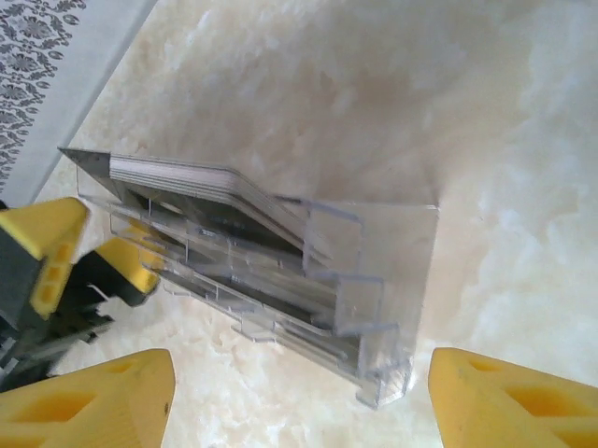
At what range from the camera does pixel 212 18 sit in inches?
11.75

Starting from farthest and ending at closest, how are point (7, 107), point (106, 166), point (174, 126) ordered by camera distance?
1. point (7, 107)
2. point (174, 126)
3. point (106, 166)

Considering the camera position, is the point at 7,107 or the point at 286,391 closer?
the point at 286,391

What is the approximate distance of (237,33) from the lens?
27.8 centimetres

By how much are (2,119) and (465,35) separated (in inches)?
23.66

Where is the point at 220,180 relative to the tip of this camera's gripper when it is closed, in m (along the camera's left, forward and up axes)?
(0.023, 0.012, 0.049)

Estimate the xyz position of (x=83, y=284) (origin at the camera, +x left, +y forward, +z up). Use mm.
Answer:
(175, 295, -46)

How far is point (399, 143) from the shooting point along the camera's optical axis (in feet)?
0.634

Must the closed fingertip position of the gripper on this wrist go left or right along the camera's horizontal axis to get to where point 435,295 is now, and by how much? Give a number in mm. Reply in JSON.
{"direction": "right", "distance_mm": 67}

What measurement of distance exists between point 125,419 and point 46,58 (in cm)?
51.0

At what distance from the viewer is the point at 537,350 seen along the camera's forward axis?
15.4 centimetres

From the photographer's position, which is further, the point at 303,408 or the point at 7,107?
the point at 7,107

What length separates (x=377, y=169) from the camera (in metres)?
0.202

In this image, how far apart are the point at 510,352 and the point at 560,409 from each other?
0.343 feet

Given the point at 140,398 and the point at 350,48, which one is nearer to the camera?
the point at 140,398

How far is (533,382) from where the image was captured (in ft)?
0.232

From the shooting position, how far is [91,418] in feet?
0.201

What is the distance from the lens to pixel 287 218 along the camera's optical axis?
0.118 metres

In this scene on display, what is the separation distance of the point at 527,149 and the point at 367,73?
0.094m

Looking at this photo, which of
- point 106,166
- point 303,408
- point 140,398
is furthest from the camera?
point 303,408

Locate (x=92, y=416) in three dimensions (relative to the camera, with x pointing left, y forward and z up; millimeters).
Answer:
(35, 62, -32)

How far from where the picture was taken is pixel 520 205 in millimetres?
157

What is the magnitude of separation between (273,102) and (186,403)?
0.911 feet

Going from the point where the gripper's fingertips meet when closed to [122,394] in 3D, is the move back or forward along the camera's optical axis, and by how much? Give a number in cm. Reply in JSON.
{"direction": "back", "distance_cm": 2.3}

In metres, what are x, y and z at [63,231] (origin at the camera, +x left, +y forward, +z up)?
(0.126, 0.195, -0.002)

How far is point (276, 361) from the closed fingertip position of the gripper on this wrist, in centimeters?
17.6

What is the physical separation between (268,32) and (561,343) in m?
0.249
